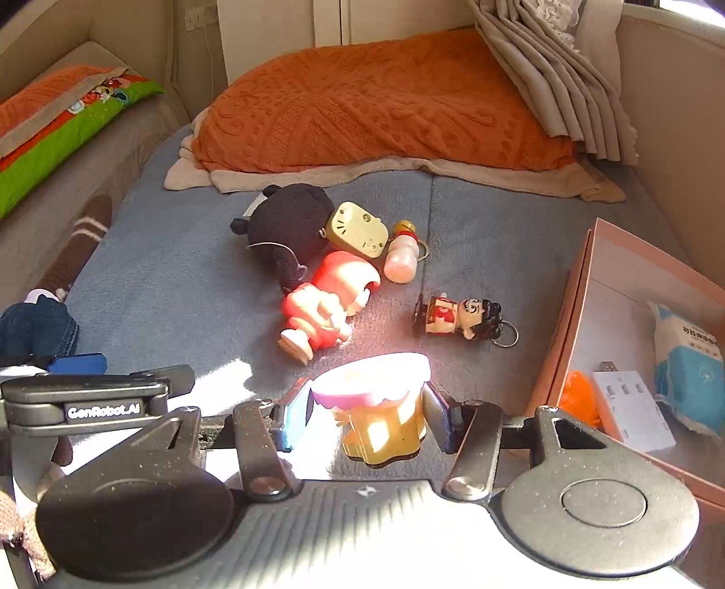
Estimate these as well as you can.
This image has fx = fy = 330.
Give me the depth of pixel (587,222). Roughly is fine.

Roughly 34 cm

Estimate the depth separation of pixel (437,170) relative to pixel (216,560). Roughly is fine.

Roughly 36 cm

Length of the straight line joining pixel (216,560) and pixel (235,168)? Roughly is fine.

Roughly 50 cm

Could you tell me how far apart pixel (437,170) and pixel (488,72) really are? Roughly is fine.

Roughly 23 cm

